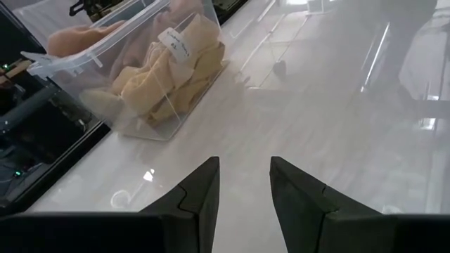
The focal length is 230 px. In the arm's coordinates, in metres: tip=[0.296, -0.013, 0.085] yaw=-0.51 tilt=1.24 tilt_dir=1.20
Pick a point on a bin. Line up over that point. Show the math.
Bin: at (139, 78)
Going straight down, the gripper lands at: (290, 250)
Error right in the picture ≈ -0.130 m
Error up in the picture ≈ 0.185 m
Picture right, in the arm's axes = (cos(yaw), sin(yaw)) = (cos(-0.51), sin(-0.51)) = (0.873, -0.488)
Picture up, in the arm's axes = (-sin(yaw), cos(yaw)) = (0.488, 0.873)
Move = error right × picture right + error up × picture up = -0.130 × (0.873, -0.488) + 0.185 × (0.488, 0.873) = (-0.023, 0.225) m
Goal = tip + move = (0.296, -0.013) + (-0.023, 0.225) = (0.273, 0.212) m
Distance to move = √((-0.023)² + 0.225²) = 0.226 m
Already lined up (within 0.02 m)? 0.226 ≥ 0.02, so no
